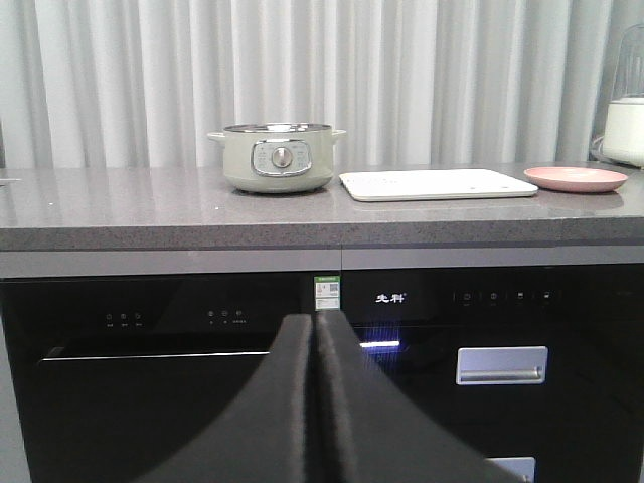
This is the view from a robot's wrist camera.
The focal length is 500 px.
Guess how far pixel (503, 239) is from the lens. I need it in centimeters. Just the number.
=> 84.6
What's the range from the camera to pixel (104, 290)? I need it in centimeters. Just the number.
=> 85.7
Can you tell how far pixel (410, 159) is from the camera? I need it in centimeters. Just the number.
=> 146.9
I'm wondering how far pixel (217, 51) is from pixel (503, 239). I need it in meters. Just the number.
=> 0.969
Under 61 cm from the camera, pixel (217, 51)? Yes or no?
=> No
